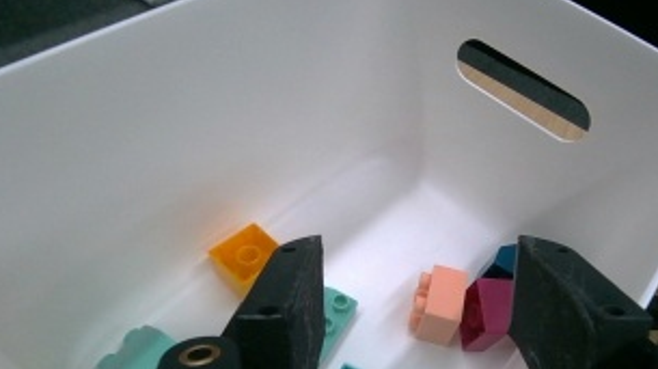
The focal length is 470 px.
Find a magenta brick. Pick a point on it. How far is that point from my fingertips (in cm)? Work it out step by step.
Where the fingertips would meet: pixel (413, 280), depth ≈ 11.4 cm
Magenta brick: pixel (488, 294), depth ≈ 24.9 cm
Ahead = object depth − fingertip depth = 24.9 − 11.4 = 13.5 cm
Right of the fingertips ≈ 5.1 cm
Down from the fingertips ≈ 1.7 cm
Straight-line distance = √(ahead² + right² + down²) = √(13.5² + 5.1² + 1.7²) = 14.5 cm
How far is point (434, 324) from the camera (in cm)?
24.7
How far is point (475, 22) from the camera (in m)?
0.242
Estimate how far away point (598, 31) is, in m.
0.209
